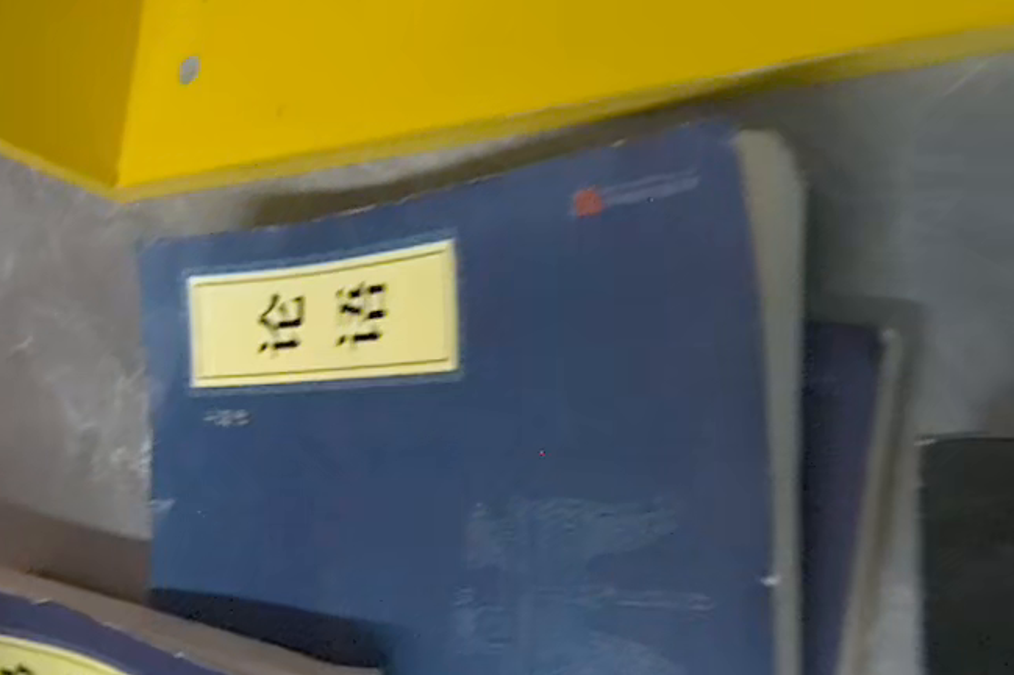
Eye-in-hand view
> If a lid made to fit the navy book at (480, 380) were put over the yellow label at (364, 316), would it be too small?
no
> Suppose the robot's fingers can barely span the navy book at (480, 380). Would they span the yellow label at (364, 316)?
yes
